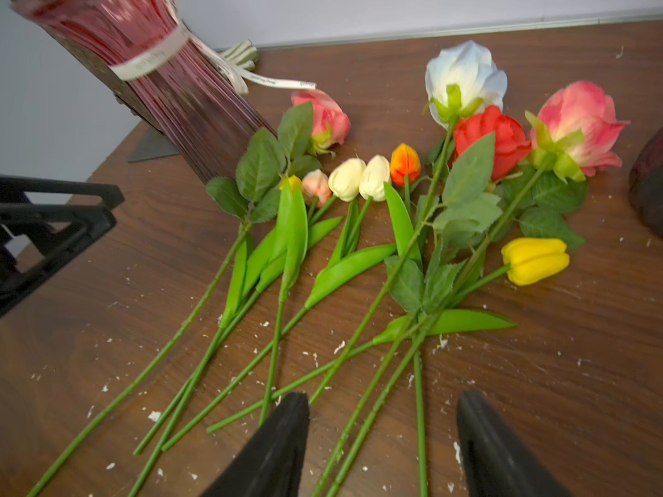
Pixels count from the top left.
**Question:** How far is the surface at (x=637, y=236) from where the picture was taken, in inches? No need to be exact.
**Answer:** about 8 in

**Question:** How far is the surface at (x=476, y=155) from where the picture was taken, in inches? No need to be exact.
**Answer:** about 8 in

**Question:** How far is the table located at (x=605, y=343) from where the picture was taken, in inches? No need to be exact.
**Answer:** about 7 in

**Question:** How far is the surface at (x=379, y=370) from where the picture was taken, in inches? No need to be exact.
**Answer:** about 8 in

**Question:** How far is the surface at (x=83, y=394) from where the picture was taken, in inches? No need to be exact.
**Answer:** about 13 in

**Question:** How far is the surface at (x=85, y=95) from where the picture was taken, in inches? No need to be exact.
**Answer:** about 24 in

